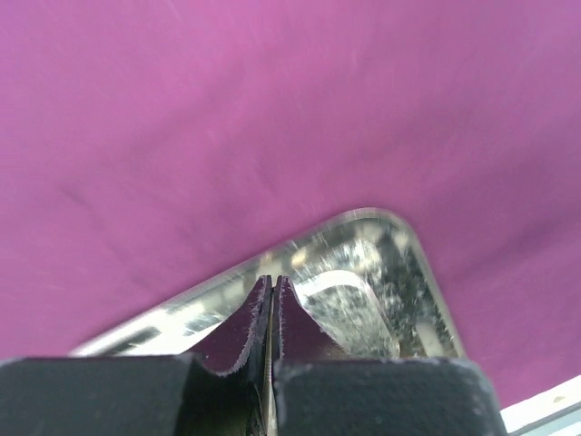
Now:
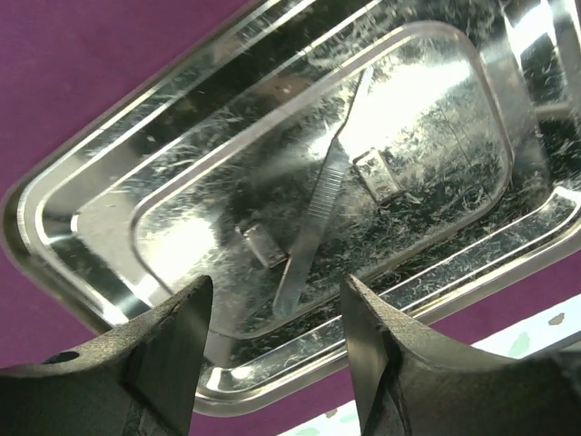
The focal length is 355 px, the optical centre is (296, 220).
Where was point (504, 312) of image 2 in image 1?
out of view
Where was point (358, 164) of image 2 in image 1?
hidden
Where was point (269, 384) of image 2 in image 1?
out of view
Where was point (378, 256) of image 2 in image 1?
hidden
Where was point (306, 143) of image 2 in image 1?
hidden
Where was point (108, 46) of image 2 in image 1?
[145, 275]
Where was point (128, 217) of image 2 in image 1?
hidden
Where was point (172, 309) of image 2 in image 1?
on the gripper
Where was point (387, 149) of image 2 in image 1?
hidden
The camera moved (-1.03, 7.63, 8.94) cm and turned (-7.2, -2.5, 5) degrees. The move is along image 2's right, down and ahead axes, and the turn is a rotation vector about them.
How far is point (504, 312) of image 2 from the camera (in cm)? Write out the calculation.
In image 1: out of view, so can't triangulate
Depth ~ 19.6 cm
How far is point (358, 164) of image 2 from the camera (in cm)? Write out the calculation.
In image 1: hidden, so can't triangulate
Depth ~ 15.3 cm
